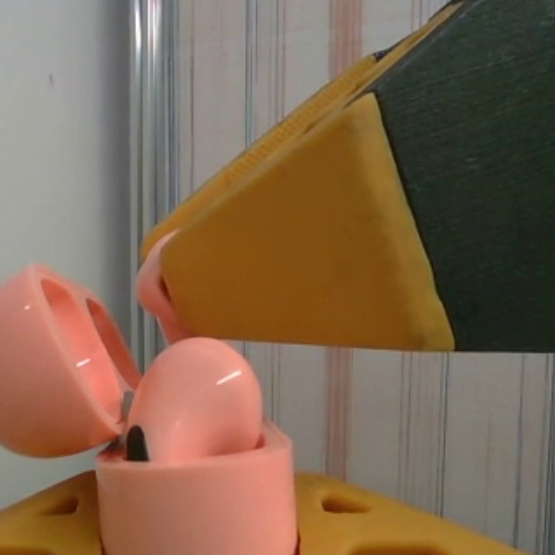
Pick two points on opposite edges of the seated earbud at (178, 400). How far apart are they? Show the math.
Physical span ≈ 1.4 cm
Edge pixels: (131, 405), (259, 392)
Span in the image = sqrt((259 - 131)^2 + (405 - 392)^2) = 129 px
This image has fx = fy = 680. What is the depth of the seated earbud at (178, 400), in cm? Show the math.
Depth = focal length * physical span / span in the image = 680 * 1.4 / 129 = 7.4 cm
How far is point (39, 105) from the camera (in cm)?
79.7
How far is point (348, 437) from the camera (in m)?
0.792
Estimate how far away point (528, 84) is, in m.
0.091
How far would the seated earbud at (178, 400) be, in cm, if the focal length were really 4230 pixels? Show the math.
Depth = focal length * physical span / span in the image = 4230 * 1.4 / 129 = 45.9 cm
